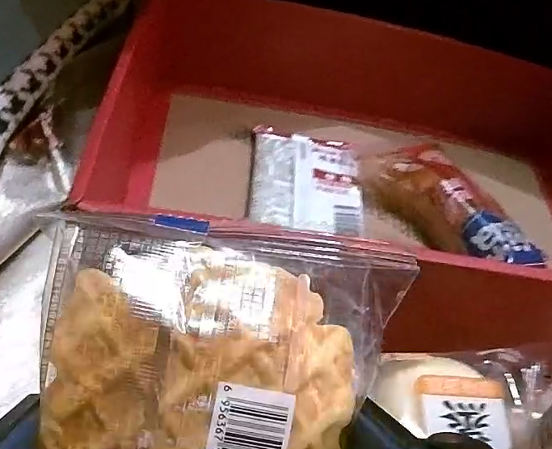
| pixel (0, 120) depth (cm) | 24.4 |
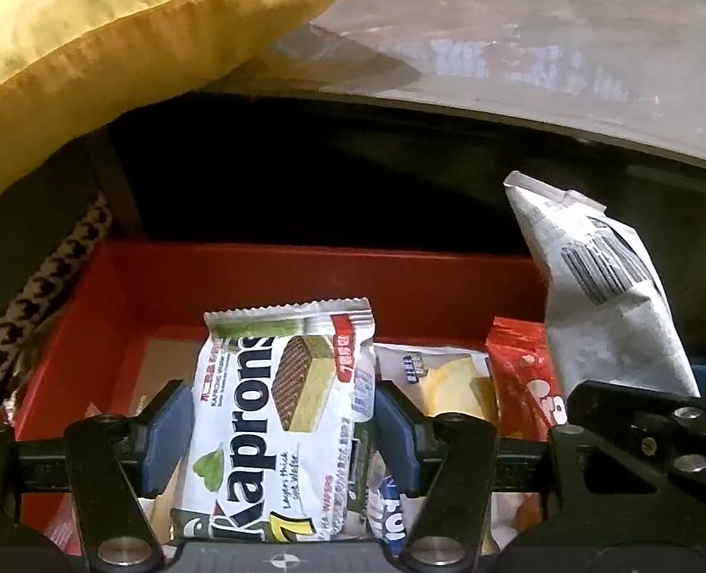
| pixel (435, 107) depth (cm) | 21.0 |
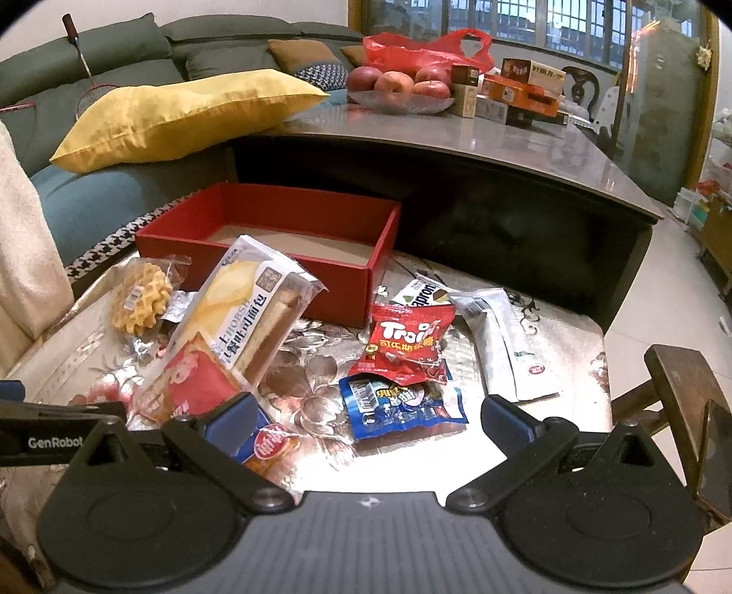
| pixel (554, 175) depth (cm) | 30.7 |
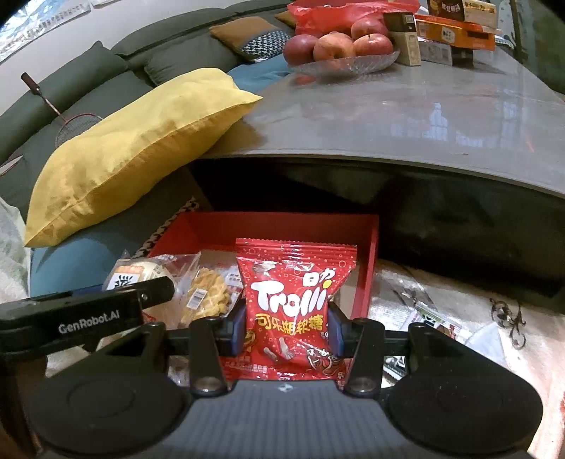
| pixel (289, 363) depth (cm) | 12.3 |
